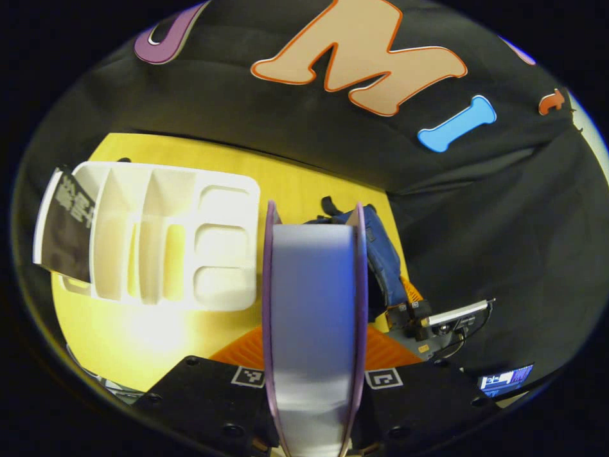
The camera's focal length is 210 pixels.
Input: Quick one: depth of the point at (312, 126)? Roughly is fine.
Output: 43 cm
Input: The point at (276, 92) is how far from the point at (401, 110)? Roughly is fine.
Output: 27 cm
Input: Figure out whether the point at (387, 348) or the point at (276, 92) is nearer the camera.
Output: the point at (387, 348)
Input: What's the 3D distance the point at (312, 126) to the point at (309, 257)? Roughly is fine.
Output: 45 cm
